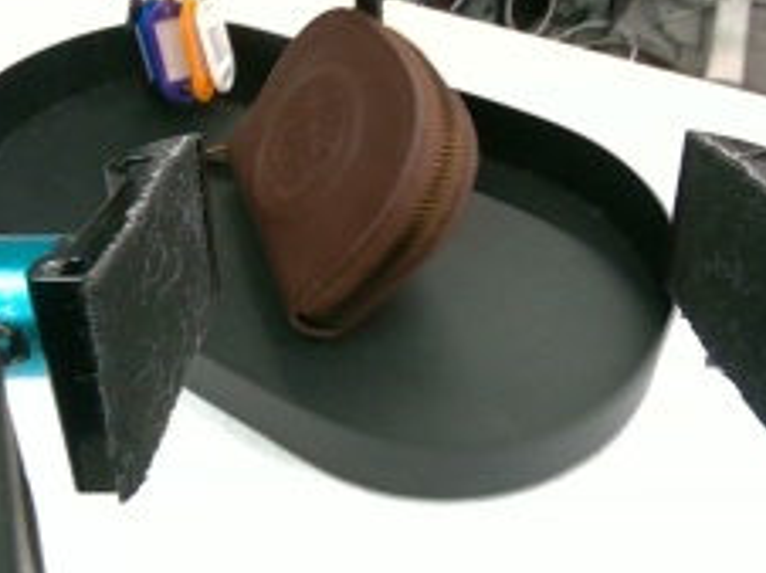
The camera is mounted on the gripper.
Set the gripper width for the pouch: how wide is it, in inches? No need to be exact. about 3 inches
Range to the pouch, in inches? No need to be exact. about 9 inches
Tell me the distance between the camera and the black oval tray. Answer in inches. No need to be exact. about 9 inches
